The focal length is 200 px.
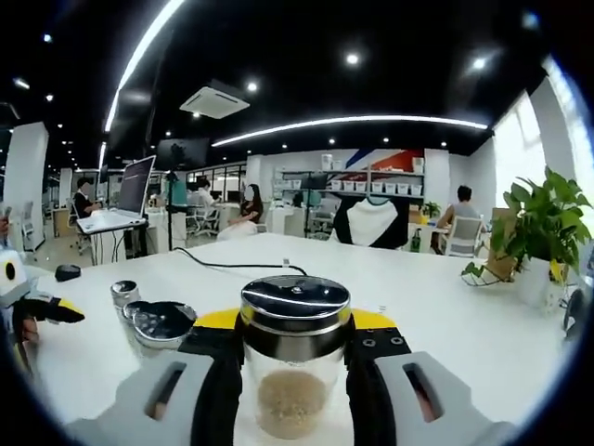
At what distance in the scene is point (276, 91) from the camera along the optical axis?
283.3 centimetres

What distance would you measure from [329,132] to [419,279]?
487.5cm

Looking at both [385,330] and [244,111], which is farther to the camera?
[244,111]

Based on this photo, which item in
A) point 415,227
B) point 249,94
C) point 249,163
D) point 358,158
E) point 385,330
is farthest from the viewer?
point 249,163

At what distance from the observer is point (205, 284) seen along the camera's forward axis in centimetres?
40.6

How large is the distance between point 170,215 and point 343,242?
156.0 centimetres

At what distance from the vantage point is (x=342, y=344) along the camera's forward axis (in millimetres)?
84

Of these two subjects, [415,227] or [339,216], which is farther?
[415,227]

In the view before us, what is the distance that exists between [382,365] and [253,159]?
5.799m

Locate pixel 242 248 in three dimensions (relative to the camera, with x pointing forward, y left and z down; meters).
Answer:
(0.762, 0.211, 0.103)

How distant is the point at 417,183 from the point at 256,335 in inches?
194.26

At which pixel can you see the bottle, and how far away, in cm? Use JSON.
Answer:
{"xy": [295, 359], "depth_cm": 7.4}

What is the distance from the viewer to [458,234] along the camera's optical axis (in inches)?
63.39

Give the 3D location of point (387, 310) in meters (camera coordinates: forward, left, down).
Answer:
(0.327, -0.180, 0.173)

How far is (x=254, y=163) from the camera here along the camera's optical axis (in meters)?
5.332

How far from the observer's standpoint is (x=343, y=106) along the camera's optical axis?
3270 mm

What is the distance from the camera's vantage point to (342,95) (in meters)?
2.873

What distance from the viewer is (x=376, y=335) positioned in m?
0.073
